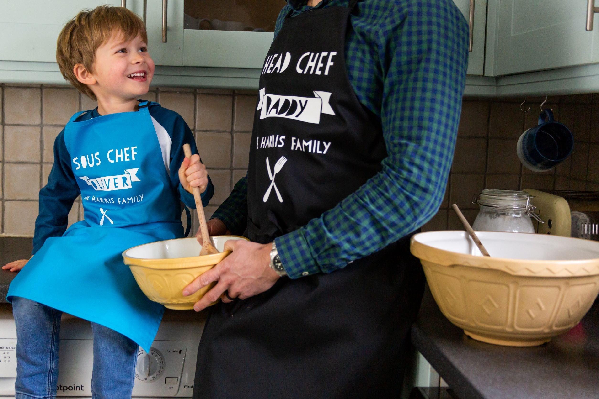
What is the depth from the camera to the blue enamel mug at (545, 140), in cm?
117.6
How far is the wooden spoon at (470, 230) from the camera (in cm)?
83.0
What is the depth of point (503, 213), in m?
1.011
